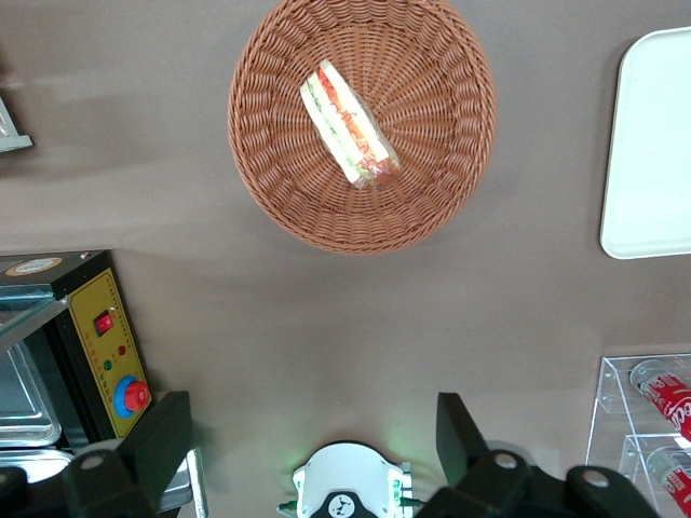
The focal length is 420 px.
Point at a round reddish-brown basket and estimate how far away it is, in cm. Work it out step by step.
Pixel: (270, 182)
Endpoints: (229, 127), (495, 127)
Size in the image = 495 − 229 = 266 px
Actual size ≈ 29.2 cm
Distance from the camera = focal length × actual size ÷ size in the image = 420 × 29.2 ÷ 266 = 46.1 cm
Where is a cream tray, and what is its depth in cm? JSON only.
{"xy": [653, 140], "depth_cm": 49.8}
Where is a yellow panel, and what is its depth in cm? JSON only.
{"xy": [103, 356], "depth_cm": 56.1}
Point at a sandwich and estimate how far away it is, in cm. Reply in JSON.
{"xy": [348, 121], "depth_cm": 41.9}
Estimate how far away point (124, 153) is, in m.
0.536
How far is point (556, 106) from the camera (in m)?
0.490
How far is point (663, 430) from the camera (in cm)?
65.5
